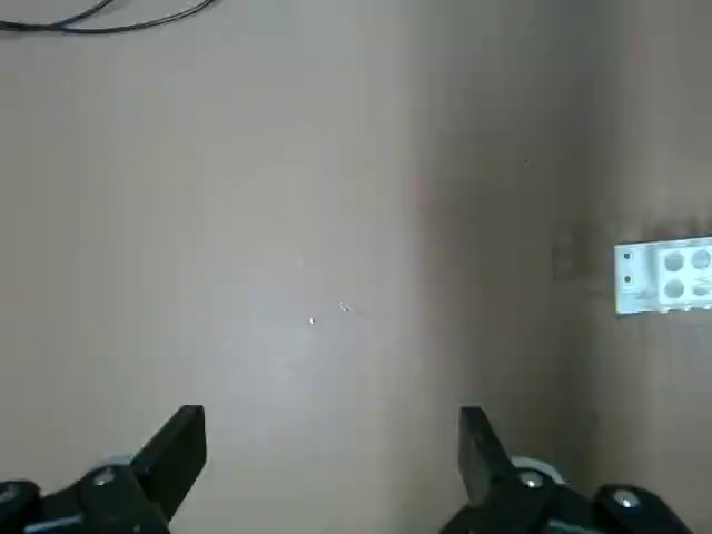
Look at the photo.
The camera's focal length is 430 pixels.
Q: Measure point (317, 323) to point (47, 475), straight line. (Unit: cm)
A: 48.7 cm.
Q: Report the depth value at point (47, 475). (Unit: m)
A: 0.663 m.
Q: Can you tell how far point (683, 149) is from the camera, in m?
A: 0.599 m.
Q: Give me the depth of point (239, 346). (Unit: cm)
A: 63.8 cm.
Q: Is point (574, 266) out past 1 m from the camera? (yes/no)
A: No.
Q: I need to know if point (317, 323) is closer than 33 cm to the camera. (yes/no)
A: No.
